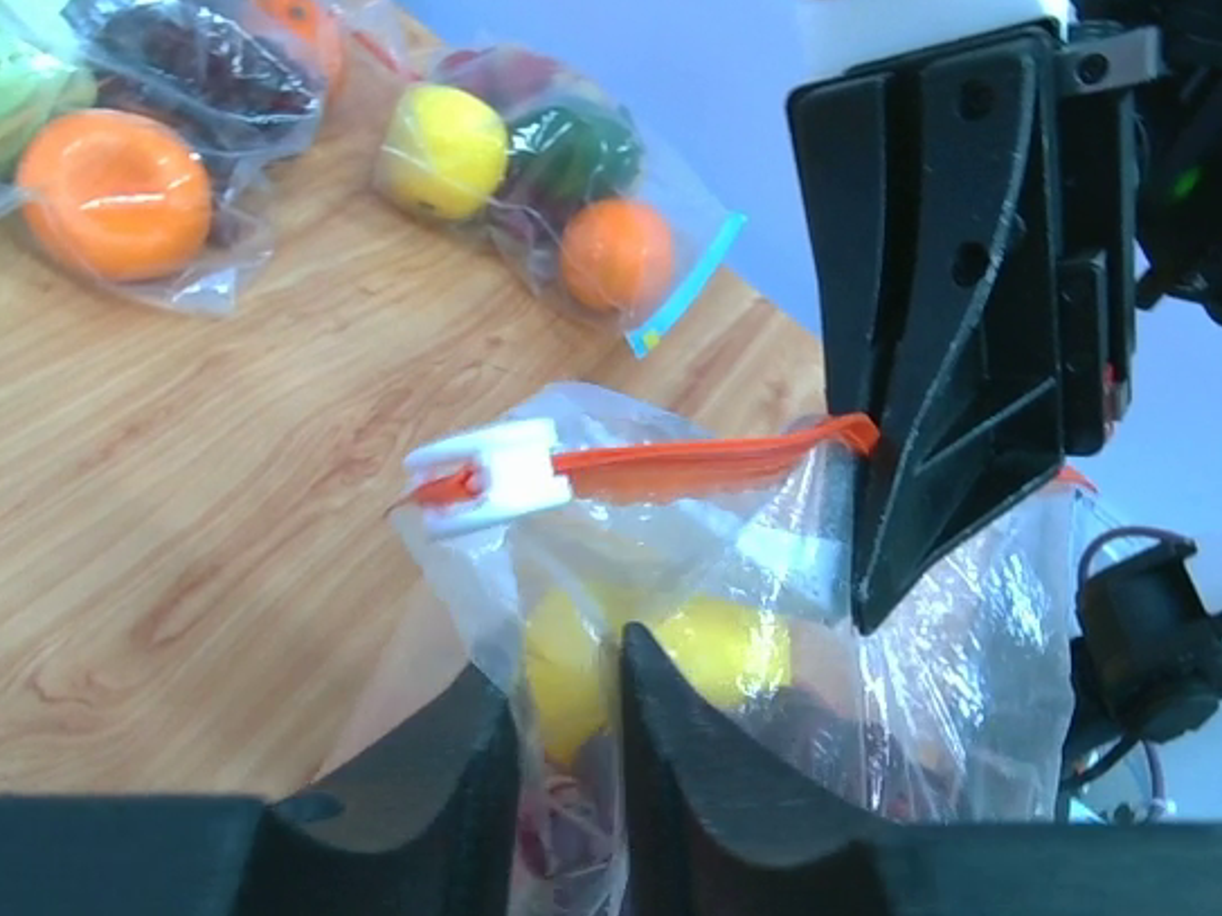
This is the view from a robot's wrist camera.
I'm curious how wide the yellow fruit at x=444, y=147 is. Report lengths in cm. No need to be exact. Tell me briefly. The yellow fruit at x=444, y=147 is roughly 7 centimetres across.
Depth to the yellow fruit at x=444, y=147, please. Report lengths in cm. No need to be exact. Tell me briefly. The distance from the camera to the yellow fruit at x=444, y=147 is 52 centimetres.
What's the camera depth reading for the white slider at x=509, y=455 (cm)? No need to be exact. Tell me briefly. The z-distance from the camera to the white slider at x=509, y=455 is 14 centimetres.
